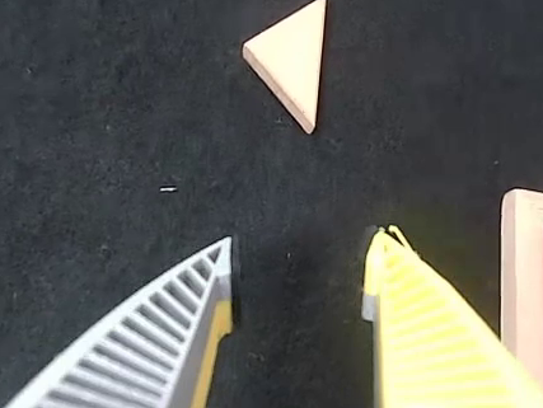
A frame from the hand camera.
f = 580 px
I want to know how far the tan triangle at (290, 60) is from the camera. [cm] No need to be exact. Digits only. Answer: 18
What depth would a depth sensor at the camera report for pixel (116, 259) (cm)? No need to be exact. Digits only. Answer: 16
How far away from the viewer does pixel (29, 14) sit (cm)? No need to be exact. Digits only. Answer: 18
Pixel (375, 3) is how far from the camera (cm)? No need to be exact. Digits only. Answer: 20
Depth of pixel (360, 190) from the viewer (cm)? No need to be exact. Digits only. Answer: 18
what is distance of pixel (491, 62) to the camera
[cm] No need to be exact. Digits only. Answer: 20
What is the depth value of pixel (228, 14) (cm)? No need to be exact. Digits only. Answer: 19
